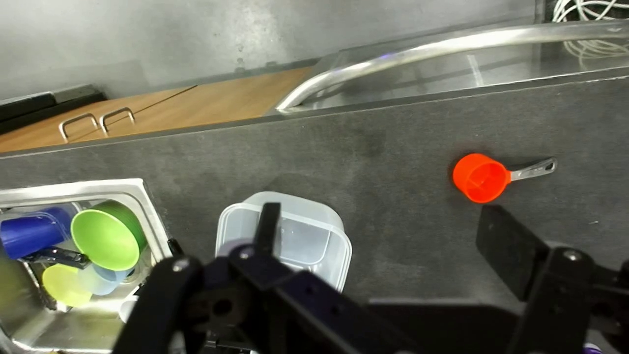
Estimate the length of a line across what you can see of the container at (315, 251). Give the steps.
Physical size ≈ 16.9 cm
Opposite edges: (221, 214), (351, 253)
Apparent size = sqrt((351 - 221)^2 + (253 - 214)^2) = 136 px
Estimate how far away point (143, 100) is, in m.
1.134
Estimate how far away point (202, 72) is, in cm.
135.1
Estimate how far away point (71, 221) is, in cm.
76.0
